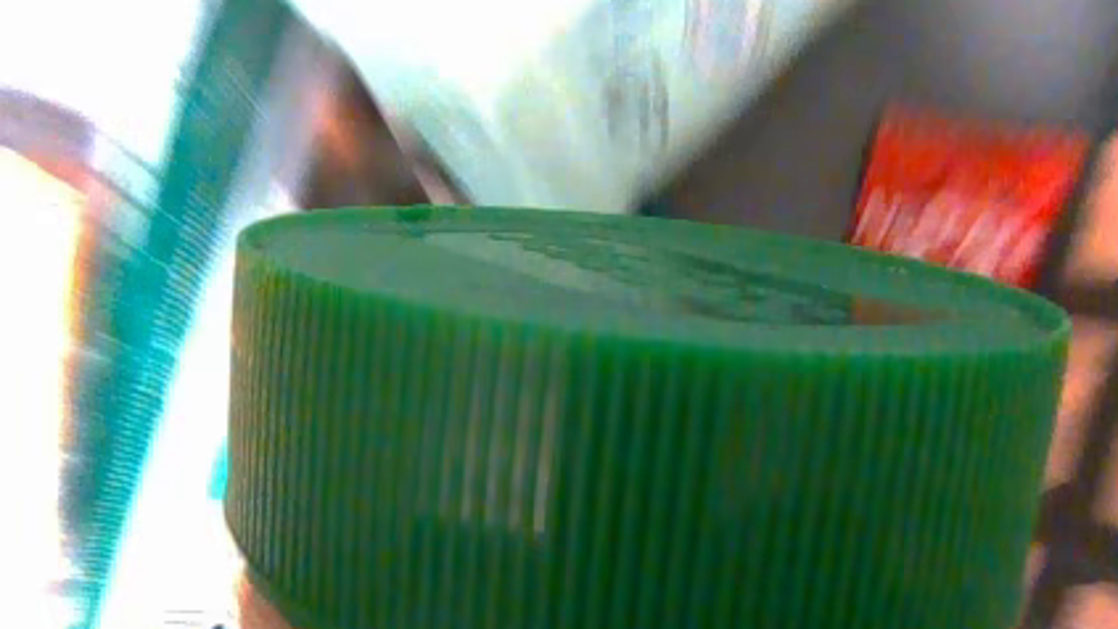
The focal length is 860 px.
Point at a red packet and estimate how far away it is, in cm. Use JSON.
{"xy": [968, 181], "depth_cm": 14.9}
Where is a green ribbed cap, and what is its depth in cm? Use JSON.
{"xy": [638, 447], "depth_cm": 4.8}
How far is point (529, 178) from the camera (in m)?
0.13
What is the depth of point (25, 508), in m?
0.14
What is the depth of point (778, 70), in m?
0.15
